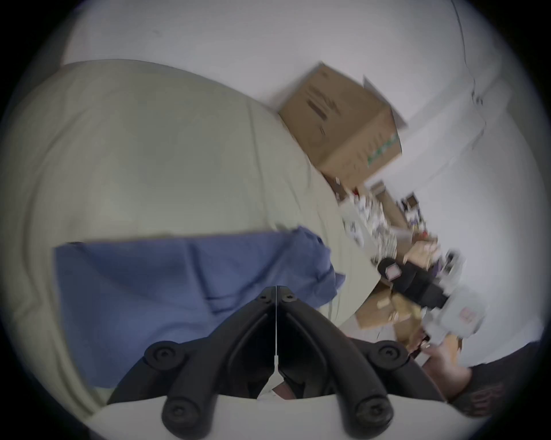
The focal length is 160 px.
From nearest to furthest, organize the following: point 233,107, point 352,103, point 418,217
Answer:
point 233,107
point 352,103
point 418,217

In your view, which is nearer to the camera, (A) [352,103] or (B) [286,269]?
(B) [286,269]

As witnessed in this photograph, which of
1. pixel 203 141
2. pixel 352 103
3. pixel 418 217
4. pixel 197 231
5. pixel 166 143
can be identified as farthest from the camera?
pixel 418 217

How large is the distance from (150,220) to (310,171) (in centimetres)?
64.4

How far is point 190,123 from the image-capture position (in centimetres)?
32.8

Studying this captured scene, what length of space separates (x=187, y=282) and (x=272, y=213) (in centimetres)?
23.0

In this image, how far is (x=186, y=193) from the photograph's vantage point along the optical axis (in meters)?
0.237

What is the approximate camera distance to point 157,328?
0.117 metres

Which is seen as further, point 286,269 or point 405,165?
point 405,165

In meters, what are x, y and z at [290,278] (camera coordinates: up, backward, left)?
(-0.095, -0.257, -0.025)

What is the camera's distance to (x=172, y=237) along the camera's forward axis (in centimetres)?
18.8

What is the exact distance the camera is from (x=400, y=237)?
4.126 feet

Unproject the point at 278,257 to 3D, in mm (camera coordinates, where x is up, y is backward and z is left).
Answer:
(-61, -265, -5)

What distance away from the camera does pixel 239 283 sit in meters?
0.211

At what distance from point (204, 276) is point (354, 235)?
1.984 ft

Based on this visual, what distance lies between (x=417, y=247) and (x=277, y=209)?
47.52 inches

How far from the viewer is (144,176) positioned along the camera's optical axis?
0.637 feet

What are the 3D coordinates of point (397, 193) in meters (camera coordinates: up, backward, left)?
(0.473, -2.295, -2.105)

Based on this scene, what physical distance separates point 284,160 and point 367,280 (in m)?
0.552

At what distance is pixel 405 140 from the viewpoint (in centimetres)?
160.0

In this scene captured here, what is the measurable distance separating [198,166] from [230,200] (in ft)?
0.310

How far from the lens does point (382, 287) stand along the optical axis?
3.472 feet

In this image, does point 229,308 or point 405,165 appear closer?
point 229,308
